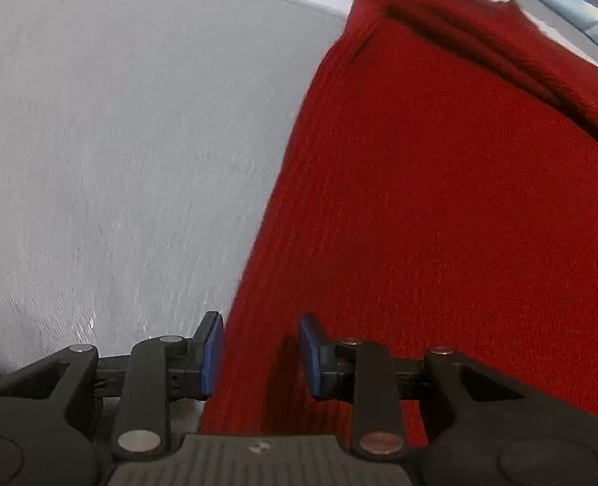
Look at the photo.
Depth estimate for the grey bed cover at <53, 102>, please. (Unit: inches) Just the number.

8.2

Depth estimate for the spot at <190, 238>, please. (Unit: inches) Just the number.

8.0

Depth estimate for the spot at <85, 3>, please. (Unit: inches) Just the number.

9.9

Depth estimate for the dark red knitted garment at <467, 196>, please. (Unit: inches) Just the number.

10.6

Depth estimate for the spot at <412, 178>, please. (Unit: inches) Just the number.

10.3

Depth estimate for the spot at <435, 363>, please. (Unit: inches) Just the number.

3.7

